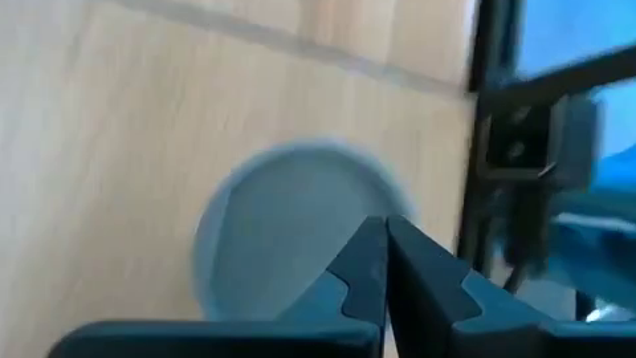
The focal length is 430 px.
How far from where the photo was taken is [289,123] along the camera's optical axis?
0.502 ft

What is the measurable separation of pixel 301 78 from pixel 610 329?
13.3cm

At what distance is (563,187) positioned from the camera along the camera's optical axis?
175 mm

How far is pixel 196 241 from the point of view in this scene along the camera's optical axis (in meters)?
0.141

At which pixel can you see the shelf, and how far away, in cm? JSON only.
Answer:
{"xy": [73, 157], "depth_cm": 13.3}

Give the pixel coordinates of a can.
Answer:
(298, 230)

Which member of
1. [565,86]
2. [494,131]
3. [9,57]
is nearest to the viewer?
[9,57]

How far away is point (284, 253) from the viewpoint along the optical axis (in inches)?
5.19

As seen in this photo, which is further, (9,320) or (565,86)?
(565,86)

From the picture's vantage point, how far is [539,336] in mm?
36

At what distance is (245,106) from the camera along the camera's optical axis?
0.149 meters

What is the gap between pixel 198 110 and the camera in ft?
0.473

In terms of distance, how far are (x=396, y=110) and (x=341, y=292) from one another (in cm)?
11.1

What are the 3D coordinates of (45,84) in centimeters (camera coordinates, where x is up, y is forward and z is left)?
(2.9, 13.1, 8.2)

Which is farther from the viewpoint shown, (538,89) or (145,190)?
(538,89)

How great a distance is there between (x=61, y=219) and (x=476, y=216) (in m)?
0.176

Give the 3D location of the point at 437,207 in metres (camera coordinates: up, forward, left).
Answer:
(-0.011, 0.171, -0.048)

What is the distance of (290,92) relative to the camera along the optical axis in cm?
15.4

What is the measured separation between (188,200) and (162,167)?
0.045 feet
